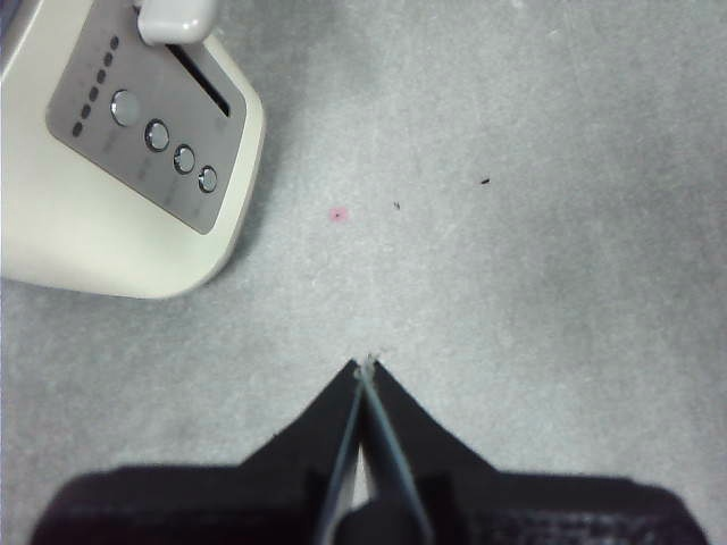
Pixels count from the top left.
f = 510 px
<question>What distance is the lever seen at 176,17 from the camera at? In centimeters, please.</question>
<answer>20.0 cm</answer>
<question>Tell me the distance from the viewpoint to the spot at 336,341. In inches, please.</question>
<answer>11.2 in</answer>
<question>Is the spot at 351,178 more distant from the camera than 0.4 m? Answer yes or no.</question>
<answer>no</answer>
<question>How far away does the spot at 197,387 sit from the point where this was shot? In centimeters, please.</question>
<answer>29.6 cm</answer>
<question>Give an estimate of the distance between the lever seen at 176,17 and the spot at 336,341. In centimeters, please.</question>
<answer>17.1 cm</answer>
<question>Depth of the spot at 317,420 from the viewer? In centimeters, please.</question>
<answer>9.5 cm</answer>
